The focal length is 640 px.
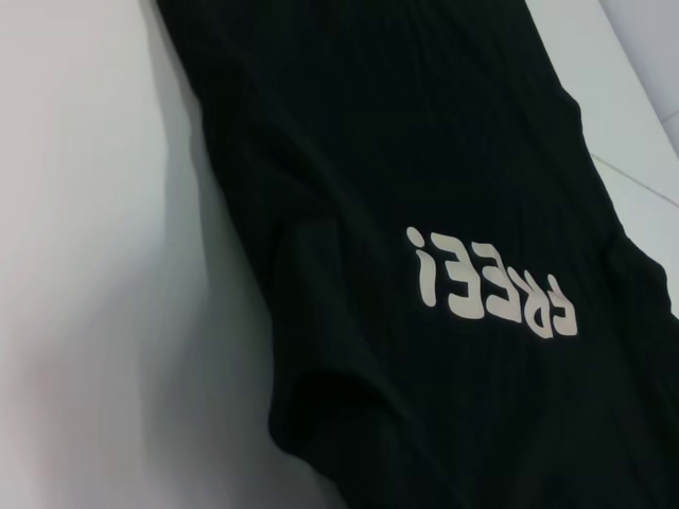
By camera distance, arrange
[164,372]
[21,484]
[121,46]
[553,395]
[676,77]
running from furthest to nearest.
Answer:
[676,77]
[553,395]
[121,46]
[164,372]
[21,484]

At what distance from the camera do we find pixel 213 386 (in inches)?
9.06

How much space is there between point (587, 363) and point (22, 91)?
1.216 ft

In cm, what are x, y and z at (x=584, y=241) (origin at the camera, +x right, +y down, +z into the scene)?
(20.7, -1.4, 53.5)

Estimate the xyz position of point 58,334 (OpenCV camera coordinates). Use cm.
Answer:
(-8.4, 2.3, 20.1)

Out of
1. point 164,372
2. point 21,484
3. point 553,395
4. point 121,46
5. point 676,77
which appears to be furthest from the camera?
point 676,77

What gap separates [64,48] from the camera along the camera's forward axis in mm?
253

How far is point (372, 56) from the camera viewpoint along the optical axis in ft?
1.395

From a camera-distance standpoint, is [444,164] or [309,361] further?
[444,164]

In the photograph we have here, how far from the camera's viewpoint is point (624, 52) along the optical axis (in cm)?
103.3

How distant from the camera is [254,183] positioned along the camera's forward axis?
0.915ft

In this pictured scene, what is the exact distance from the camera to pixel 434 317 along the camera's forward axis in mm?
337

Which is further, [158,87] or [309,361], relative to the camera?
[158,87]

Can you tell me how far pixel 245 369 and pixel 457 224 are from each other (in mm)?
204

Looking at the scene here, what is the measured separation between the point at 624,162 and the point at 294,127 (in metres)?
0.558

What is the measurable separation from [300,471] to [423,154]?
238 millimetres

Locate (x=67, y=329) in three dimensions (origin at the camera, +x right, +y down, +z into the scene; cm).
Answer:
(-8.3, 2.2, 20.3)

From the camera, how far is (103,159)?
0.242 meters

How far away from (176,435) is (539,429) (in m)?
0.223

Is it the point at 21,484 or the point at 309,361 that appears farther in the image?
the point at 309,361

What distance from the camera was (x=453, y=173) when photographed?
16.98 inches

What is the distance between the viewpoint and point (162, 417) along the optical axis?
0.212m

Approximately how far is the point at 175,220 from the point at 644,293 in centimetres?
42.9
